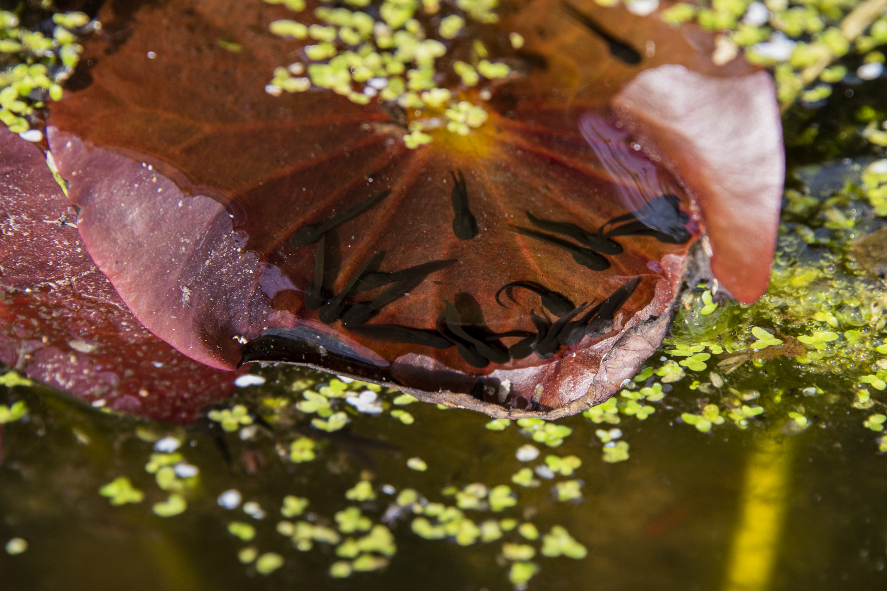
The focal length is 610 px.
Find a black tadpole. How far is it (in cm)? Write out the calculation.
Position in the image: (401, 335)
Endpoints: (349, 327), (451, 343)
Span in the image = √((451 - 349)² + (343 - 327)²) = 103 px
Actual span ≈ 2.2 cm
Depth = focal length × actual span / span in the image = 610 × 2.2 / 103 = 13.0 cm
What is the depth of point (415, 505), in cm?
15.9
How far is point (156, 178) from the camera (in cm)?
11.0
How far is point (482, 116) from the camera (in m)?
0.104
